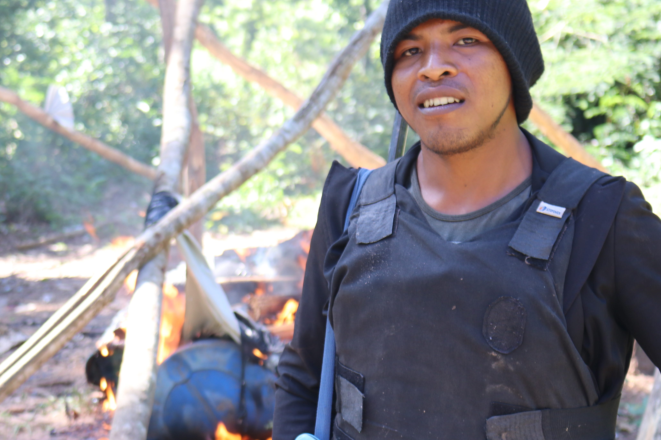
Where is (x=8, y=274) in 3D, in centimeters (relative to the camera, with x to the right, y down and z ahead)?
(-392, 66, 892)

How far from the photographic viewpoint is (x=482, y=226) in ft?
4.28

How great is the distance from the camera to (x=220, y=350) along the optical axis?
13.2 feet

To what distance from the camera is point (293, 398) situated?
1546mm

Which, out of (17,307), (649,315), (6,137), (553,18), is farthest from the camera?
(6,137)

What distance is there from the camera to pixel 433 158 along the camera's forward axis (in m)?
1.41

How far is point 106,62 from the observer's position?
13804mm

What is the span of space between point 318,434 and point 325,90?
255 cm

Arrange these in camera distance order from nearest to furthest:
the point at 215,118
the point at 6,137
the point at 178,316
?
the point at 178,316
the point at 6,137
the point at 215,118

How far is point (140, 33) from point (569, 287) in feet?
47.1

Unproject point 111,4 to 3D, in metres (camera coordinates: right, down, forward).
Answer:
(-4.51, -4.45, 15.04)

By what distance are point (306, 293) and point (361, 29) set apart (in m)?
2.49

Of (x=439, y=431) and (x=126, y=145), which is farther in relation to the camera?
(x=126, y=145)

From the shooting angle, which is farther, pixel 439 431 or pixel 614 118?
pixel 614 118

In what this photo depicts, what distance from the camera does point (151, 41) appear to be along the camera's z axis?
1448 cm

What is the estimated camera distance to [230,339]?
4.16 m

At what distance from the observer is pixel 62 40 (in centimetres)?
1365

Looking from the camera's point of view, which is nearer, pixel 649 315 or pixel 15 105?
pixel 649 315

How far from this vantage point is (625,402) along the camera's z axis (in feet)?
15.5

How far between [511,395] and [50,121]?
16.9ft

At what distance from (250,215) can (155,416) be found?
8241 millimetres

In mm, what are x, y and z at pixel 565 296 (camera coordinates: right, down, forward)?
(368, 121, 1186)

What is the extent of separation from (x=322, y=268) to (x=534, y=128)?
21.1ft
